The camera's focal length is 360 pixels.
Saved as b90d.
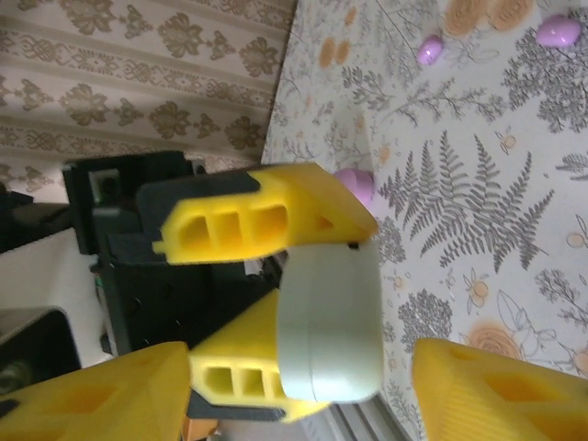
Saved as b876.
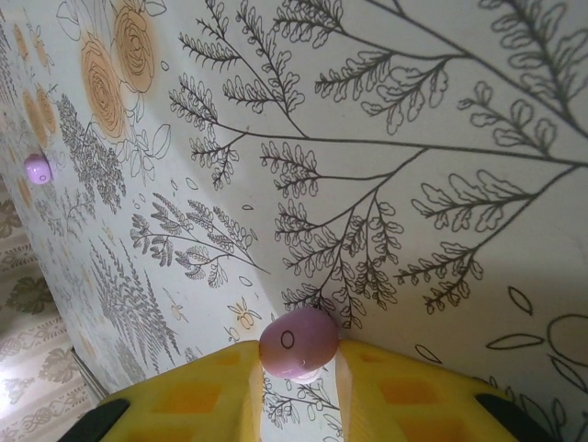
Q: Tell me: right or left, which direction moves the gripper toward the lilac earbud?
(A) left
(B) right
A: A
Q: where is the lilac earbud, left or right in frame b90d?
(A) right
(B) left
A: A
